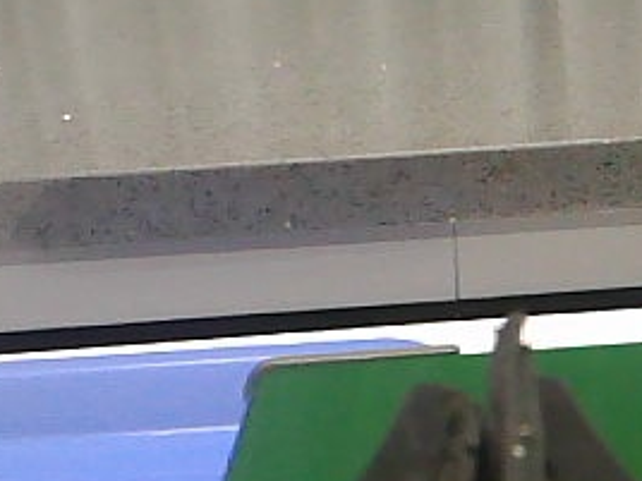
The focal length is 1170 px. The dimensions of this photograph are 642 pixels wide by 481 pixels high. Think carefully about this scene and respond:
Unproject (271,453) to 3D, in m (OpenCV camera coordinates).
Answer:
(-0.016, 0.072, 0.406)

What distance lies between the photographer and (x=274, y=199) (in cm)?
61.3

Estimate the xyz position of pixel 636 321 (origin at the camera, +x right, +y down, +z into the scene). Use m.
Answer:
(0.163, 0.043, 0.598)

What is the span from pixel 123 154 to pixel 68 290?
0.254 ft

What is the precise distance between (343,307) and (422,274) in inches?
1.86

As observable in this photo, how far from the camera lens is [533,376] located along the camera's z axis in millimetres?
106

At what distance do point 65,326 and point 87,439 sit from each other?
115 mm

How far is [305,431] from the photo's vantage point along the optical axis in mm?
414

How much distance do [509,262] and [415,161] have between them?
0.08 meters

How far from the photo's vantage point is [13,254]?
2.102ft

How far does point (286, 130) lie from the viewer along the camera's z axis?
0.66m

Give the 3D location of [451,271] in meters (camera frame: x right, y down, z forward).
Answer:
(0.069, 0.017, 0.623)

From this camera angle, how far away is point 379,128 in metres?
0.65

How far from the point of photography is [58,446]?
1.819ft

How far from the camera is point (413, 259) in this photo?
62.2 cm

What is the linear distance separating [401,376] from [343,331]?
0.676 feet

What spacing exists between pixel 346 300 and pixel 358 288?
0.01m

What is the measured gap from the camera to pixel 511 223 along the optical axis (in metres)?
0.61
